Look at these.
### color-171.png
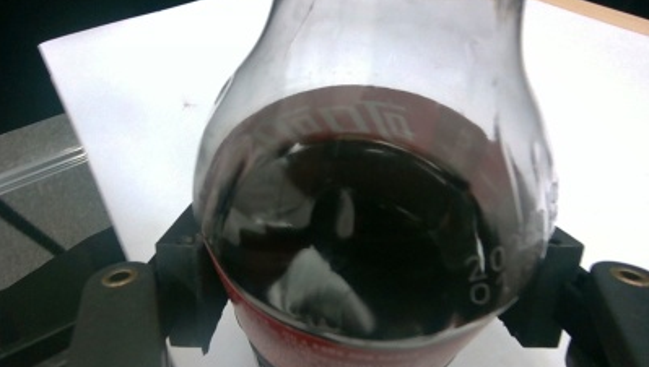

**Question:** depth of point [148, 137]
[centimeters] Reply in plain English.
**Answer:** The z-distance from the camera to point [148, 137] is 27.6 cm.

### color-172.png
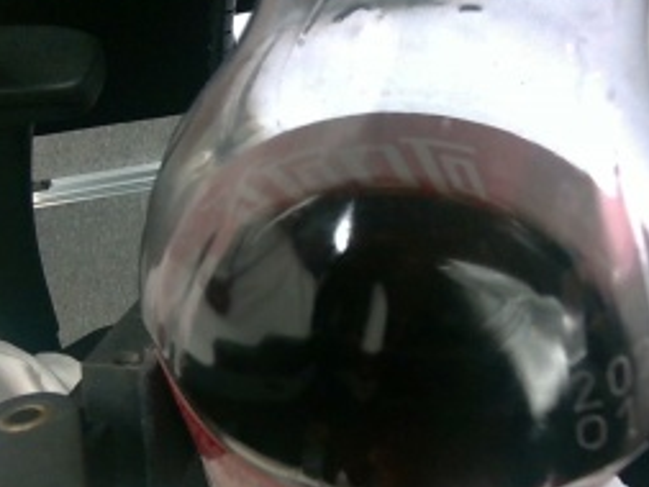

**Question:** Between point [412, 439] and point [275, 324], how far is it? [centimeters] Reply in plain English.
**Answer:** The real-world distance between point [275, 324] and point [412, 439] is approximately 2.1 cm.

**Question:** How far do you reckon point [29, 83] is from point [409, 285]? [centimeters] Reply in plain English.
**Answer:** A straight line from point [29, 83] to point [409, 285] would be 30.1 cm long.

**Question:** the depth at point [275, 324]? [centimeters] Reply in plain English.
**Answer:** The camera sees point [275, 324] at a depth of 6.7 cm.

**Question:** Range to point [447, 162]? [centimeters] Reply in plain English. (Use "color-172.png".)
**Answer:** By my estimate, point [447, 162] is 6.6 cm from the camera.

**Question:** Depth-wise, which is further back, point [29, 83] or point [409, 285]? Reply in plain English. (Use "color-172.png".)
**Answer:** Ranking point [29, 83] and point [409, 285] by depth, the farther comes out as point [29, 83].

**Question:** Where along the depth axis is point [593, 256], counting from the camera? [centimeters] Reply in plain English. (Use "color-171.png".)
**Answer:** Measured from the camera, point [593, 256] is 20.3 cm away.

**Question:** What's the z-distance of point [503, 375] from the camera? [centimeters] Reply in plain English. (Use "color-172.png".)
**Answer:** Seen from the camera, point [503, 375] lies at a depth of 6.4 cm.

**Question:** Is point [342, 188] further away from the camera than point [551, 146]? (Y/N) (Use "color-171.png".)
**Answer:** N.

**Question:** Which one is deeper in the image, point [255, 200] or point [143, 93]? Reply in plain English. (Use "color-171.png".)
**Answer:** As for point [143, 93] and point [255, 200], the farther away is point [143, 93].

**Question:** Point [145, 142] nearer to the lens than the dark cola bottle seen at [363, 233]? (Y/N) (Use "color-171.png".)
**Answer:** N.

